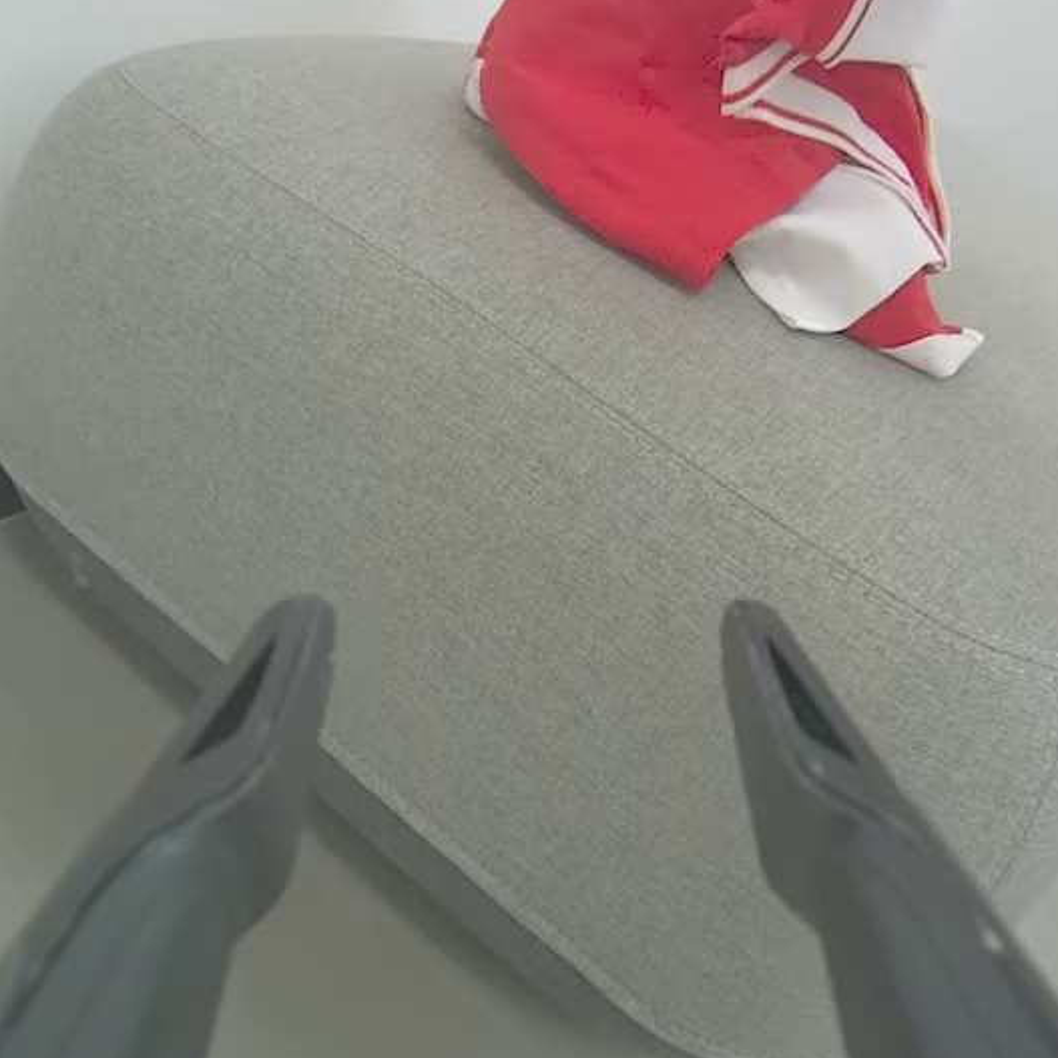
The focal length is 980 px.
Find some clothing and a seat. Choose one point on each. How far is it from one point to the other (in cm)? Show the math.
Clothing: at (691, 91), depth ≈ 40.8 cm
Seat: at (531, 430), depth ≈ 37.3 cm
Offset across the image ≈ 16.5 cm
Depth offset = 40.8 − 37.3 = 3.5 cm
Total distance = √(offset across the image² + depth offset²) = √(16.5² + 3.5²) = 16.9 cm
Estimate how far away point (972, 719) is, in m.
0.34
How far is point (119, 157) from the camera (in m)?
0.43
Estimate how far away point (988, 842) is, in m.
0.35
